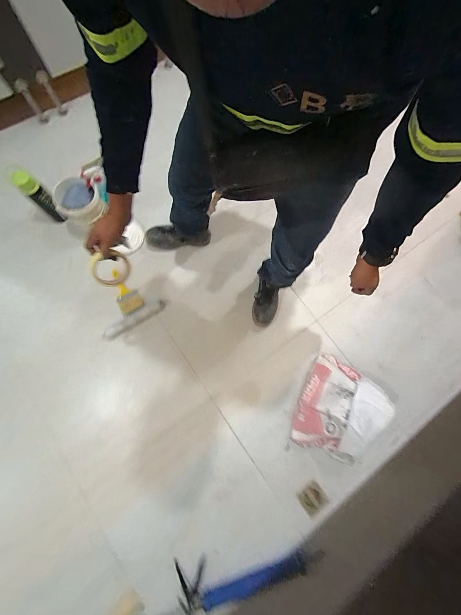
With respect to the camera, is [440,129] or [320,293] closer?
[440,129]

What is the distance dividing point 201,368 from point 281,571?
0.814 m

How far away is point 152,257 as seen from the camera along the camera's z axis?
1.227 m

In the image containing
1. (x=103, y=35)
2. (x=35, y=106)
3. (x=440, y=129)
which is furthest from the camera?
(x=35, y=106)

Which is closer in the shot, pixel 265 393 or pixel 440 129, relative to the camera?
pixel 440 129

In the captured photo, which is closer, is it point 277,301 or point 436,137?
point 436,137

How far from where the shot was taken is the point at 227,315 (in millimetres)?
1198

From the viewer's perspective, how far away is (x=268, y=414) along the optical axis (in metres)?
1.085

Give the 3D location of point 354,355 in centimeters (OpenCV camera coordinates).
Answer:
(58.3, 22.7, 116.4)

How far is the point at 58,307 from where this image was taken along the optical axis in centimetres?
113.6

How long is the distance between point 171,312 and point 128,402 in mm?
427

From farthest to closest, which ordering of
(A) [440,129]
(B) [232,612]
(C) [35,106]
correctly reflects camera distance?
(C) [35,106], (B) [232,612], (A) [440,129]

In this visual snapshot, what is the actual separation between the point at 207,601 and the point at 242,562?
0.162 meters

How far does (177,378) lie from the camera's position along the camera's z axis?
110.6 cm

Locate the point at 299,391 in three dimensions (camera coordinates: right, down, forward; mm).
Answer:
(310, 381, 1115)

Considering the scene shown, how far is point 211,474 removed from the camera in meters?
1.002

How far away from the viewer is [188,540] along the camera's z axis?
923 mm

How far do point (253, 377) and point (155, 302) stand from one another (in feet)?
1.869

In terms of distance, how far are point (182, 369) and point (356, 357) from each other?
808 millimetres

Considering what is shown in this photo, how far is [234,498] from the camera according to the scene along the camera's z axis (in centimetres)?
99.5

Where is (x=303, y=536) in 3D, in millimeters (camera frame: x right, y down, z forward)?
(286, 901, 971)

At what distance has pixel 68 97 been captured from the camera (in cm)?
144.9

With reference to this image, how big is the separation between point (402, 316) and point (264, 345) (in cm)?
75.2
